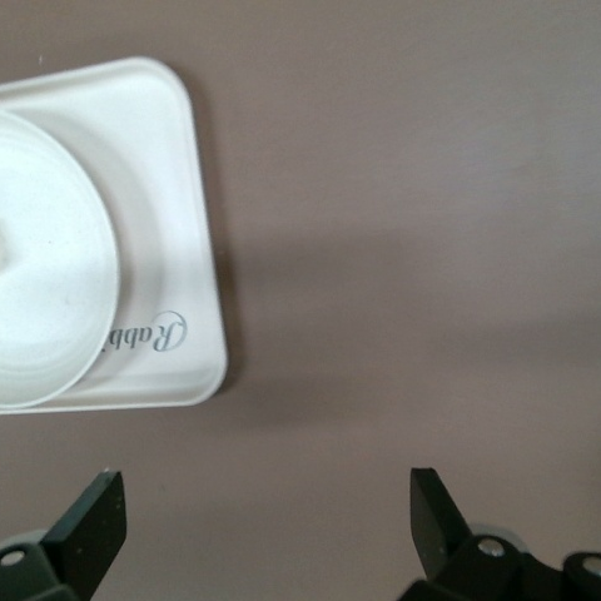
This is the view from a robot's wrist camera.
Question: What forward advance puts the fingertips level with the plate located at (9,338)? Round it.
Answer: 19 cm

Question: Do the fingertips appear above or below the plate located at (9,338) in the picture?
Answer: Below

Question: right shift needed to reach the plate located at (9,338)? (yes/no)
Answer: No

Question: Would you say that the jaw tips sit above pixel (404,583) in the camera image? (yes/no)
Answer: Yes

